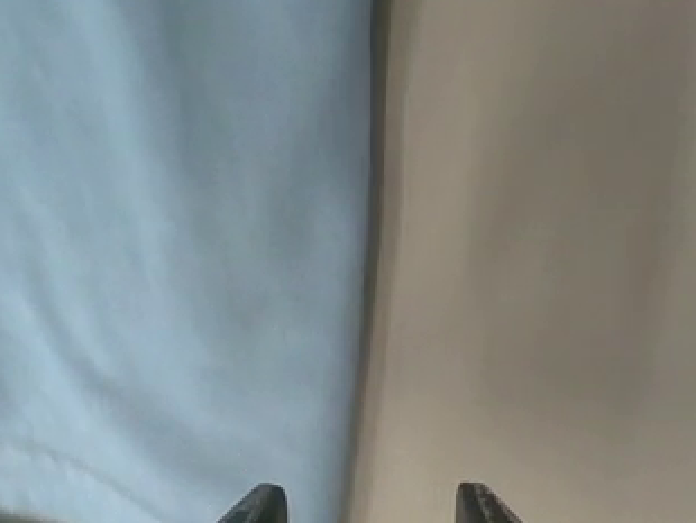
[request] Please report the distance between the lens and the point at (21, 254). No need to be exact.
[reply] Looks like 8in.
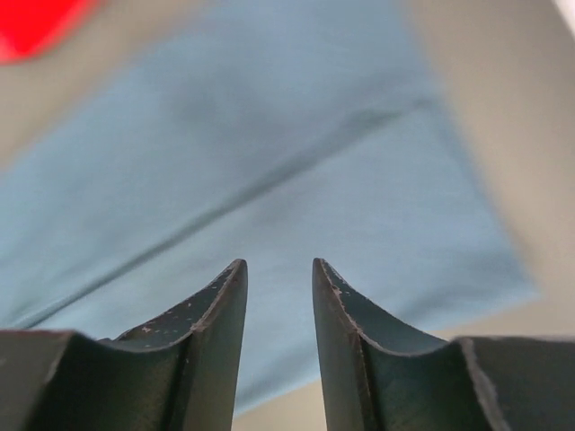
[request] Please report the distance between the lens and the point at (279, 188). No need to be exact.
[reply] Looks like 9in.
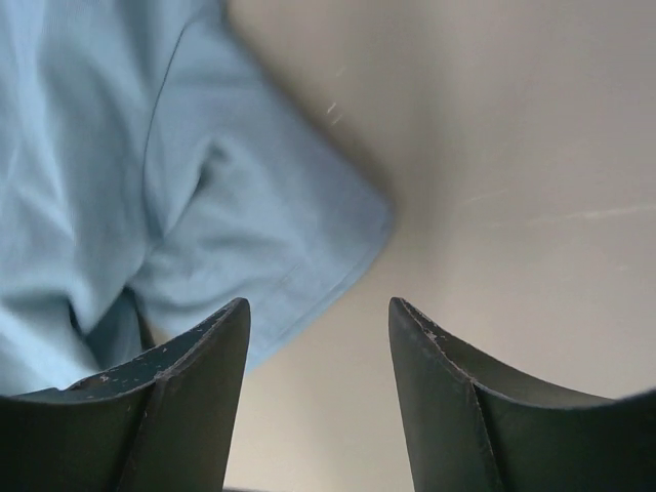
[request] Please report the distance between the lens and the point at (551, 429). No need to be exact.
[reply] Looks like 2in.
